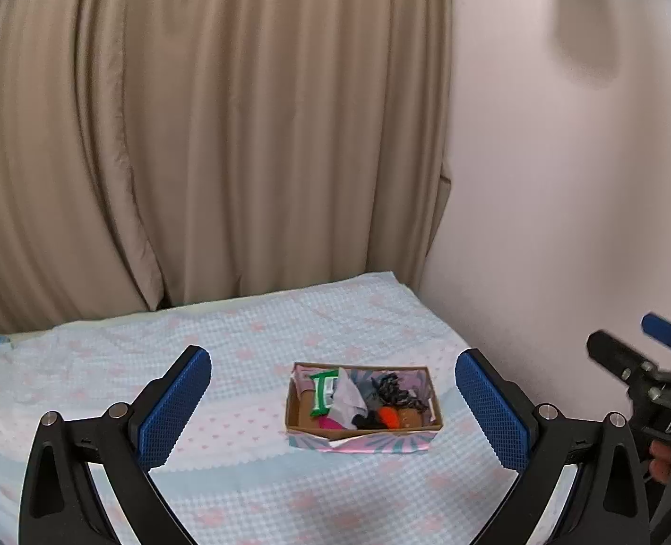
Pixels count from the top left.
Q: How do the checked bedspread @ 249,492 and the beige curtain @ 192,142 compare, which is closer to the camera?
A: The checked bedspread
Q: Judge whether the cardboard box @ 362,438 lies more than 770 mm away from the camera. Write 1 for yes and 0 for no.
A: 0
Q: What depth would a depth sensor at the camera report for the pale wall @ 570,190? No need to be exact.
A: 580 mm
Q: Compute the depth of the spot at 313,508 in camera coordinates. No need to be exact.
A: 442 mm
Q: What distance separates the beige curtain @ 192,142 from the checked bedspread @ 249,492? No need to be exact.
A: 908 mm
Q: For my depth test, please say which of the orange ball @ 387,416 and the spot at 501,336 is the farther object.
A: The spot at 501,336
